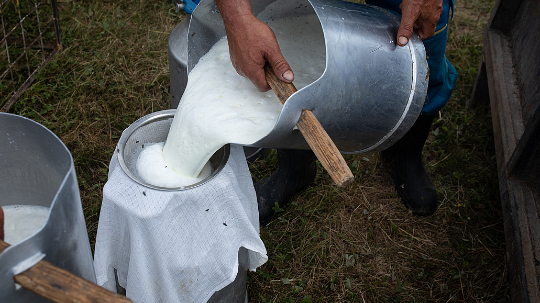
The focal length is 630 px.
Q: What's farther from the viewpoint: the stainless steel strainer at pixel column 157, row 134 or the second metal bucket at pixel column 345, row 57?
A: the stainless steel strainer
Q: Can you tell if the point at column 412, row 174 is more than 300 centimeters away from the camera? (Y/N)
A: N
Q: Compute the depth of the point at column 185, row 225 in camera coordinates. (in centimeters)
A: 119.0 centimeters
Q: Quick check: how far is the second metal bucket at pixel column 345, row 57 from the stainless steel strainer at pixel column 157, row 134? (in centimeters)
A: 47.1 centimeters
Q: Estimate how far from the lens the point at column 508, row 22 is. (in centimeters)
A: 207.1 centimeters
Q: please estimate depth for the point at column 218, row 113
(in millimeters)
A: 1193 millimeters
